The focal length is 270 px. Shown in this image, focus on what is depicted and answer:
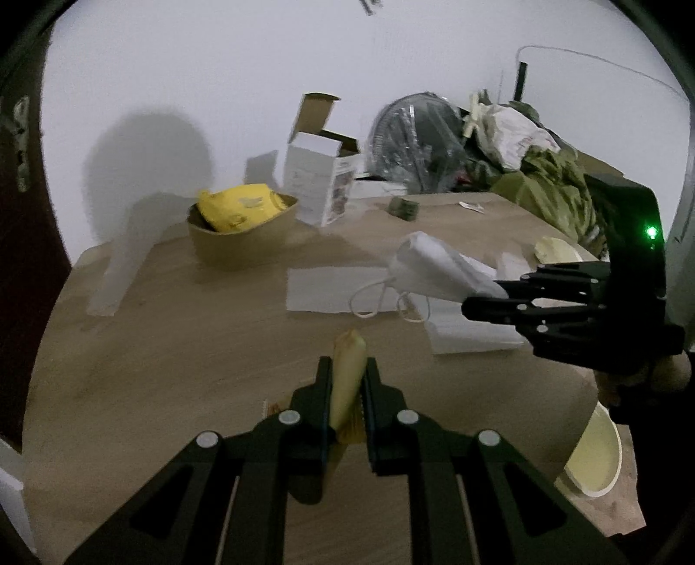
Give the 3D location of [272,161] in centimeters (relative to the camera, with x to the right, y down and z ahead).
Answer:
(-18.3, -34.6, 60.8)

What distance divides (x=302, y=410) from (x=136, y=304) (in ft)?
0.954

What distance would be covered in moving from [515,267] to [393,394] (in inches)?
15.33

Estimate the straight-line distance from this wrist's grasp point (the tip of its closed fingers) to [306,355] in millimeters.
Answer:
113

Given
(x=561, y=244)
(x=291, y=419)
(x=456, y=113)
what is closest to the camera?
(x=291, y=419)

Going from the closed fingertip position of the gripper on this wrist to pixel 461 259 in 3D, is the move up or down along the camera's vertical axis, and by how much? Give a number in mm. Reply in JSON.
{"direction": "up", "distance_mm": 61}

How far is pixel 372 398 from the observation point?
8.8 centimetres

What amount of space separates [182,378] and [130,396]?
57 mm

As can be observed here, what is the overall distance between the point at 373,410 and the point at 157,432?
7.27 inches

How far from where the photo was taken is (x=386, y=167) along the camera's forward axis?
822mm

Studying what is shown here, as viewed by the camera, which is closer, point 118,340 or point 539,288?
point 539,288

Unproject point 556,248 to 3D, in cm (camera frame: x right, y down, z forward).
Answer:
(41.8, -9.4, 39.3)

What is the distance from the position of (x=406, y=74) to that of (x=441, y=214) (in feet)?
2.042

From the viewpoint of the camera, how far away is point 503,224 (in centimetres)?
56.7

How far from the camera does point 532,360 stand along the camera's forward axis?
248mm

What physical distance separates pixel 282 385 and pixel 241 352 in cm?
5.2

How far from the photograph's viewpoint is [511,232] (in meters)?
0.538

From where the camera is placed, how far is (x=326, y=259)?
0.361m

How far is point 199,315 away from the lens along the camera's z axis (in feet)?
0.838

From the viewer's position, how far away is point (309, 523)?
127mm

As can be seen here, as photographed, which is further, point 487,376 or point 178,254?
point 178,254

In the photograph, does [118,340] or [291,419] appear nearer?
[291,419]

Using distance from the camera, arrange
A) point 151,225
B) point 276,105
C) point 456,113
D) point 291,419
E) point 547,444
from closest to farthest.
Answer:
1. point 291,419
2. point 547,444
3. point 151,225
4. point 276,105
5. point 456,113

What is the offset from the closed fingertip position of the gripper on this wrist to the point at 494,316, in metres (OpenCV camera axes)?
(0.105, -0.021, 0.033)

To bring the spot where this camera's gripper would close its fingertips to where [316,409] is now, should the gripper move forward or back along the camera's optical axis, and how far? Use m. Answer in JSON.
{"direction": "back", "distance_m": 0.049}

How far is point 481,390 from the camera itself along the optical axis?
21.8 centimetres

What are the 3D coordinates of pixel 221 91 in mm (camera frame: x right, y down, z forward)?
(-262, -441, 404)
